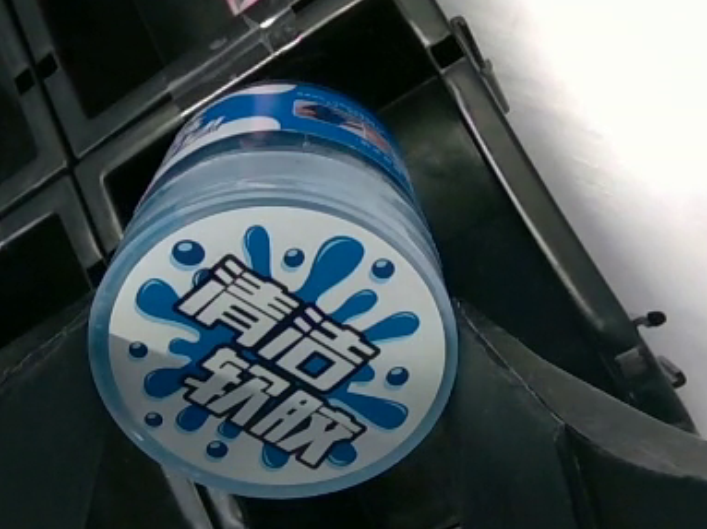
So how far away from us is pixel x=418, y=78 in this picture, in millimeters? A rough figure will do. Reply in plain English.
The camera is 254 mm from pixel x=418, y=78.
Based on this photo, what's the distance between pixel x=458, y=58 and pixel x=277, y=362, in millimeters? A rough figure will do. Reply in plain English.
The distance is about 102 mm.
Between pixel x=349, y=496 and pixel x=432, y=360, what's the distance, in millimeters? A rough figure will do. Reply in plain English.
Around 150 mm.
Check whether the distance from the camera to pixel x=458, y=58 exceeds 80 mm.
Yep
For the log: distance between pixel x=418, y=78 and pixel x=484, y=411, in millimeters? A rough figure will do. Reply in plain English.
It comes to 171 mm.
How far from the camera would you say pixel x=432, y=360 is, in millimeters? A rough figure will do. Reply in plain English.
Roughly 123 mm.
Which has more distance from the camera: pixel x=484, y=411 or pixel x=549, y=47? Reply in plain English.
Pixel x=549, y=47, it's more distant.
